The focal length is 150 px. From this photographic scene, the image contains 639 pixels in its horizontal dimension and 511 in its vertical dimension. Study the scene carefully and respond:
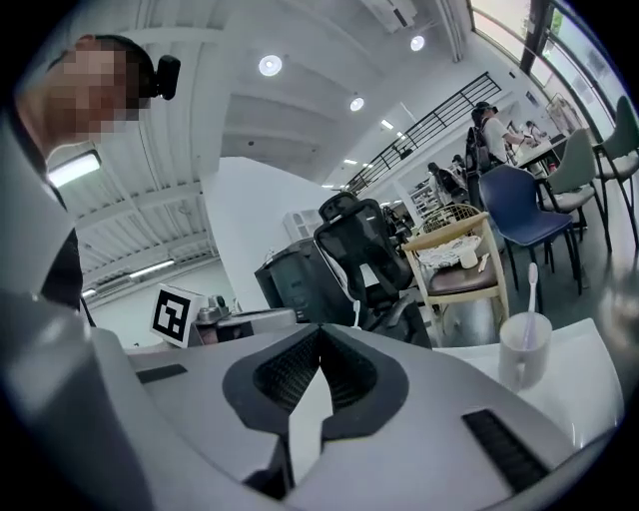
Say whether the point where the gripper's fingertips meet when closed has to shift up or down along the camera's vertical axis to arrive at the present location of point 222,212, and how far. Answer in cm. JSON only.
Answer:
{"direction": "up", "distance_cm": 48.3}

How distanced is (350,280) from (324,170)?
6645mm

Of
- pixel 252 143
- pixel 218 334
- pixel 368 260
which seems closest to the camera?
pixel 218 334

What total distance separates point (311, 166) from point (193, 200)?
17.826ft

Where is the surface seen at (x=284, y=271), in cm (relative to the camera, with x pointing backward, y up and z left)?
(-138.5, -20.7, 35.1)

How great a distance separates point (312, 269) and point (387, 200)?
18.162 feet

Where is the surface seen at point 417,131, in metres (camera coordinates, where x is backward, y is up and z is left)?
(-3.861, 4.088, -3.314)

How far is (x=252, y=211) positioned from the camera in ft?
8.44

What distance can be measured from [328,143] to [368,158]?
5.942 feet

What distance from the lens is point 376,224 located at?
35.91 inches

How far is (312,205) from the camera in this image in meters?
3.53

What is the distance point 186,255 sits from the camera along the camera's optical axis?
3293mm

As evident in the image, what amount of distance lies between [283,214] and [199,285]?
312.2 centimetres

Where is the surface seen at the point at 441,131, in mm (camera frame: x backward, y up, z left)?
(-3204, 3706, -3751)

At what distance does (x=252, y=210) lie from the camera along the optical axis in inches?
101.62

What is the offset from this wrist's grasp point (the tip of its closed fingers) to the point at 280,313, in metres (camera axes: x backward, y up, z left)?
(-0.078, -0.031, 0.047)

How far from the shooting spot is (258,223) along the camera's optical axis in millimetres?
2577

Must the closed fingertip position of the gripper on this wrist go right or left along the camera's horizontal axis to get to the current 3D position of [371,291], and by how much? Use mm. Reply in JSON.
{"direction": "right", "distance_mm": 356}

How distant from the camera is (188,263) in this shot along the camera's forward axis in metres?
3.46

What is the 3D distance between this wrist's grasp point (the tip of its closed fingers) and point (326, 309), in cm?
123.5

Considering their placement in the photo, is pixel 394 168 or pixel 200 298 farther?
pixel 394 168

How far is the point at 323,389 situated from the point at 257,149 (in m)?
6.52

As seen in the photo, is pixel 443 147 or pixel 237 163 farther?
pixel 443 147

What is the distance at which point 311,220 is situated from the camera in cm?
304.4

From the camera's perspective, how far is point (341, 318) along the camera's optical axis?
1.28m

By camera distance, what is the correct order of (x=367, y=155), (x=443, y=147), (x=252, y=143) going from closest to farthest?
1. (x=443, y=147)
2. (x=252, y=143)
3. (x=367, y=155)

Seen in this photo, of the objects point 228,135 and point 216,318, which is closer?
point 216,318
